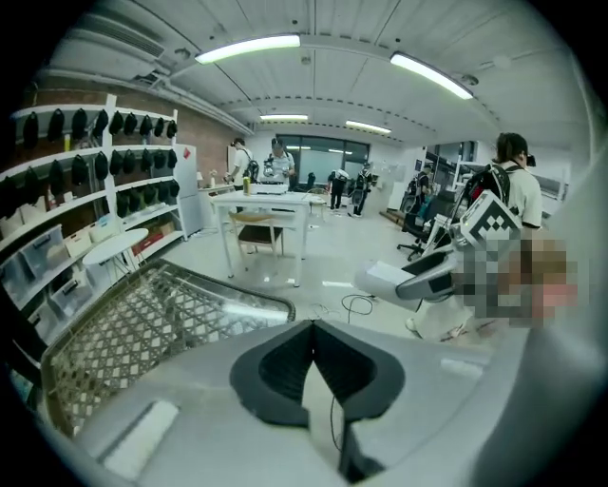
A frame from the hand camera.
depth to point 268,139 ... 3.9 metres
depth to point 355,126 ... 3.4 metres
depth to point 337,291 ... 1.3 metres
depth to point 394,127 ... 2.8 metres
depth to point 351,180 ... 4.5 metres
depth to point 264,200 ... 1.0 metres
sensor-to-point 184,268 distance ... 0.4 metres
